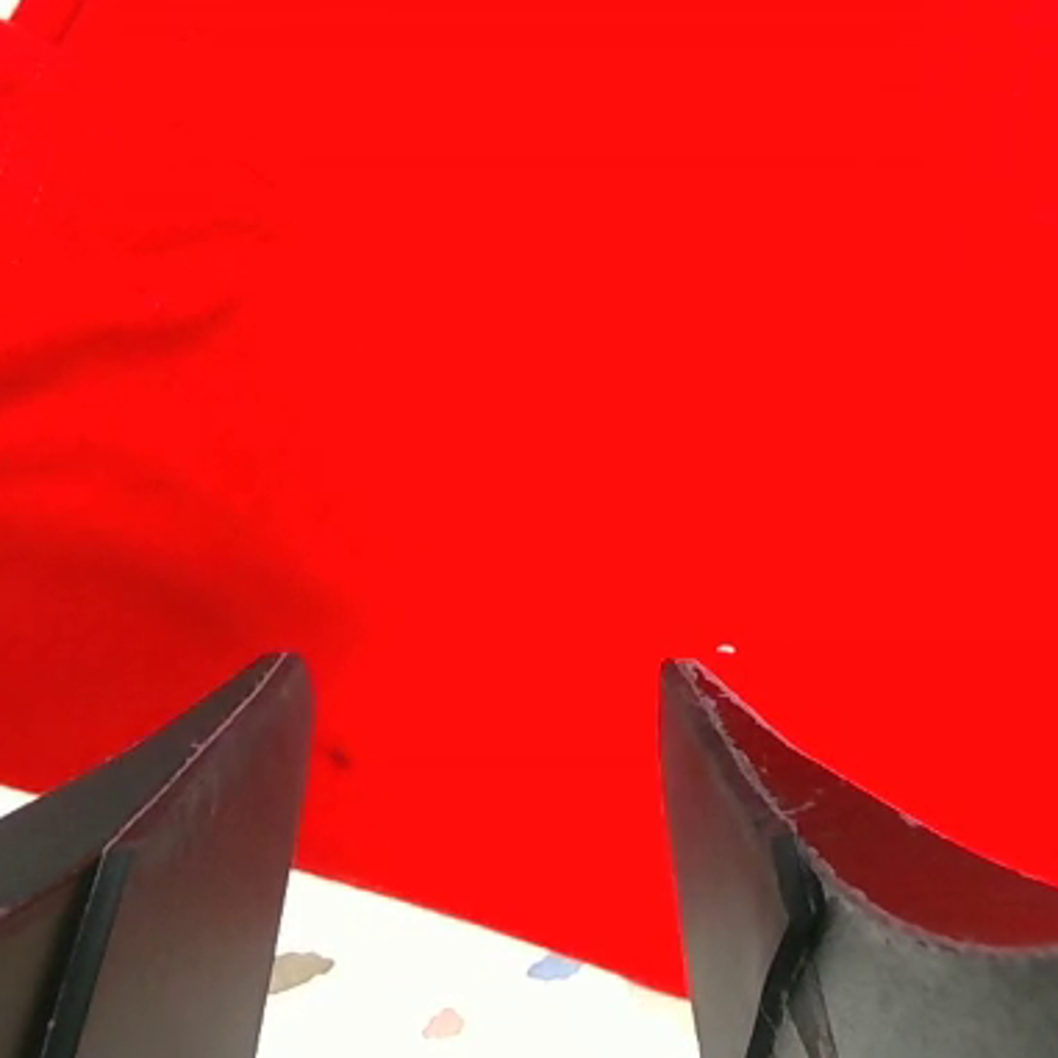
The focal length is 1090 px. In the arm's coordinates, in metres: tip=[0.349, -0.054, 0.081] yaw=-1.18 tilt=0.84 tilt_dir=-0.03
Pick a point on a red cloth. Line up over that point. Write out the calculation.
Red cloth: pixel (495, 270)
Where the gripper would land: (344, 595)
Gap right in the picture ≈ 0.032 m
Gap up in the picture ≈ 0.064 m
Picture right, in the arm's axes = (cos(yaw), sin(yaw)) = (cos(-1.18), sin(-1.18)) = (0.381, -0.925)
Picture up, in the arm's axes = (-sin(yaw), cos(yaw)) = (0.925, 0.381)
Move = gap right · picture right + gap up · picture up = 0.032 · (0.381, -0.925) + 0.064 · (0.925, 0.381) = (0.071, -0.005) m
New position = tip + move = (0.349, -0.054) + (0.071, -0.005) = (0.420, -0.059) m
Distance to move = √(0.071² + (-0.005)²) = 0.071 m
Lined up before moving (within 0.02 m)? 0.071 ≥ 0.02, so no
